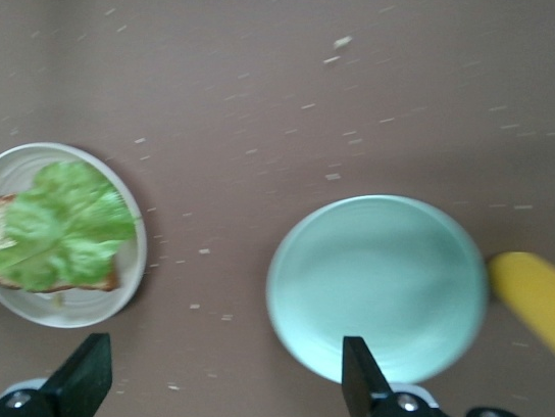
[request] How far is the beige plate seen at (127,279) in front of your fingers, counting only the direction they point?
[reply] 10.0 inches
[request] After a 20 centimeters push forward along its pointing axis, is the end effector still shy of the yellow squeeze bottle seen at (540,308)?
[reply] No
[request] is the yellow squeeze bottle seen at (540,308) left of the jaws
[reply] No
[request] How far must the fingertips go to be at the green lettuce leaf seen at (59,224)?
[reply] 12.2 inches
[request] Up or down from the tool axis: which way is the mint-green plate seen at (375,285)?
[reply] Down
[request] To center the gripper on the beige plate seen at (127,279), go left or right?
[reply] Left
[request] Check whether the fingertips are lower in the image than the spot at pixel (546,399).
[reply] No
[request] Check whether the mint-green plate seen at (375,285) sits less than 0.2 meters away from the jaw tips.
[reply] No
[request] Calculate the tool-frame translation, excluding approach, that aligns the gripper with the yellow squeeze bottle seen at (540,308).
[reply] 8.8 inches to the right and 1.4 inches down
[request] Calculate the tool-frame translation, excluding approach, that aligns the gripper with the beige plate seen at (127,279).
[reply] 4.9 inches to the left and 2.1 inches down
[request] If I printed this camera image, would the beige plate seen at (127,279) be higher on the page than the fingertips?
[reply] Yes
